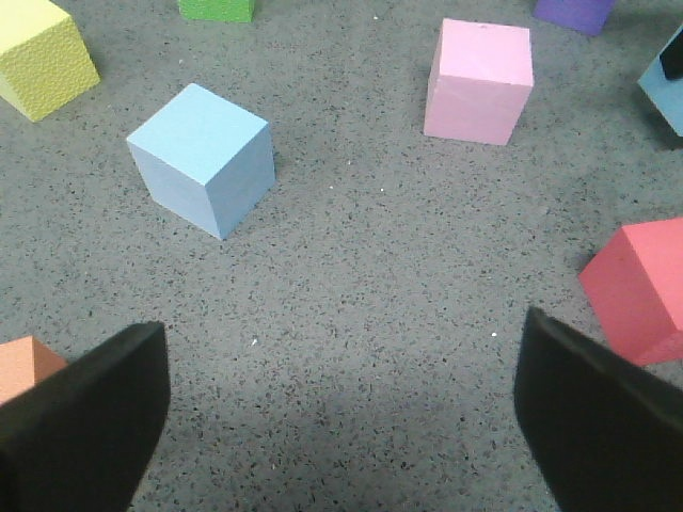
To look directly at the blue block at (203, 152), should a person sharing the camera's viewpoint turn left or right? left
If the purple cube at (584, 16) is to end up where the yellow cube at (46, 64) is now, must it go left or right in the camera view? left
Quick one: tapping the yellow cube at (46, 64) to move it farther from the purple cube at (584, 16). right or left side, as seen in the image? right
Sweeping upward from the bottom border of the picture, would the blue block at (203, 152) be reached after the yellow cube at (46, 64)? no
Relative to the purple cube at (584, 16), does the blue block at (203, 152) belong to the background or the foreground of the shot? the foreground
